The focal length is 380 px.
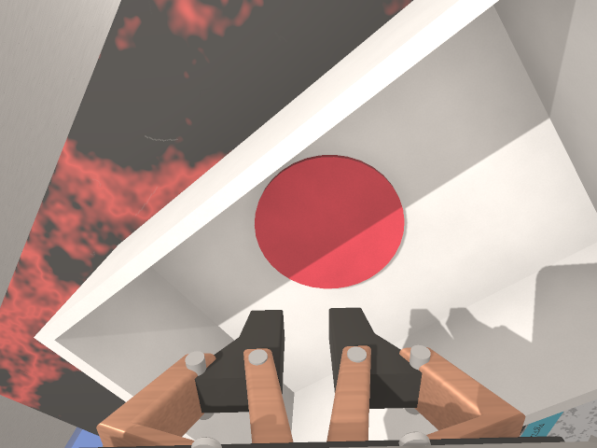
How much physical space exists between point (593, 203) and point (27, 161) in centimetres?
140.2

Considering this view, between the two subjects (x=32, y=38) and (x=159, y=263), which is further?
(x=32, y=38)

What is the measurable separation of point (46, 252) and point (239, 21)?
0.193m

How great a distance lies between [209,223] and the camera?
0.749 feet

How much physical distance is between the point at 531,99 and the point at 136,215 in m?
0.227

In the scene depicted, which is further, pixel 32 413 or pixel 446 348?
pixel 32 413

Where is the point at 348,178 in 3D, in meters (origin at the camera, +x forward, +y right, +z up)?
(0.206, 0.027, 0.025)

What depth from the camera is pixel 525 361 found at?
0.646ft

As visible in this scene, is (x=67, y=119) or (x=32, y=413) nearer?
(x=67, y=119)

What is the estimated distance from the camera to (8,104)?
108.5 cm

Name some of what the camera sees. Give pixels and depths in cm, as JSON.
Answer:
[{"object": "coaster", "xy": [329, 221], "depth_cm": 21.9}, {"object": "bin", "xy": [462, 253], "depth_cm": 22.9}]

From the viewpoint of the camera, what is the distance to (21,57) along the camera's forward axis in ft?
3.358

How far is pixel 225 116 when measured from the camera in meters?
0.201

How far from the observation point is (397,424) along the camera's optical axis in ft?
0.717

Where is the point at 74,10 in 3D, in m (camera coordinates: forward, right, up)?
(0.964, -0.576, 0.547)

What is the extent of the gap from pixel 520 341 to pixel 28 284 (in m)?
0.317

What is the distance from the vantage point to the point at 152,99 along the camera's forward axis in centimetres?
19.8

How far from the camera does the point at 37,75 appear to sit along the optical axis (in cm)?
104.3
